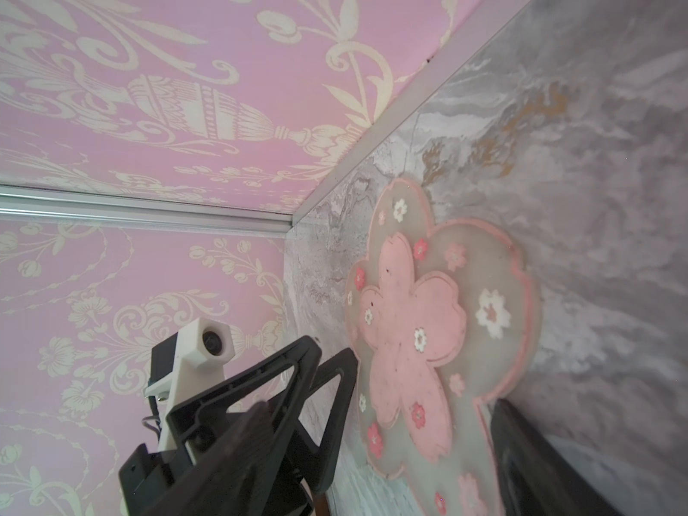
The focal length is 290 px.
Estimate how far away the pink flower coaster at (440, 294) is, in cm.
13.2
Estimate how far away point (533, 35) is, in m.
0.092
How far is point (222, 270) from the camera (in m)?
0.527
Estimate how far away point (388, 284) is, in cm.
16.8
